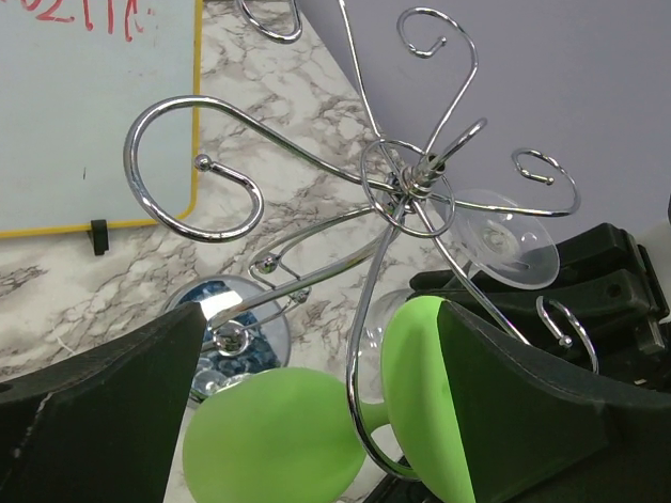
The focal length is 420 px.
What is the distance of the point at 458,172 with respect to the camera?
722 mm

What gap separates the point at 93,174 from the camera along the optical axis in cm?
38.7

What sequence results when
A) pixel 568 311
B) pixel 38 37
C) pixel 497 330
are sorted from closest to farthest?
pixel 497 330, pixel 568 311, pixel 38 37

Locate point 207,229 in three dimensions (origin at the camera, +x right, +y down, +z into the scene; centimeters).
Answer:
(-15.1, -2.6, 49.8)

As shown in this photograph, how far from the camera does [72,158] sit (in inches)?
14.61

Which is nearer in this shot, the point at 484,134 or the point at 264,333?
the point at 264,333

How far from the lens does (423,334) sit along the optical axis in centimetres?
15.3

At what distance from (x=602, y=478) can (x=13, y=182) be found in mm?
439

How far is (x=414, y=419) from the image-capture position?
5.65 inches

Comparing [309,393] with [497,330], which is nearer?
[497,330]

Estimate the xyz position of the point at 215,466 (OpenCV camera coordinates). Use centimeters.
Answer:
(-5.8, 10.3, 19.9)

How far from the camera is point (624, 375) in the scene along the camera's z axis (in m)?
0.243

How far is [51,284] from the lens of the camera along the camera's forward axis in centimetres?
39.4

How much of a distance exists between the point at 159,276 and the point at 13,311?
0.420 ft

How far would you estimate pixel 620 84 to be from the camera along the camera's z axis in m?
0.517

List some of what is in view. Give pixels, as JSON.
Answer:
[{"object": "green wine glass", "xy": [267, 450]}]

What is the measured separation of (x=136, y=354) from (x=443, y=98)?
2.266ft

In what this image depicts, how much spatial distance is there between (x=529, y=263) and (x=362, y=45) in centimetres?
65.7
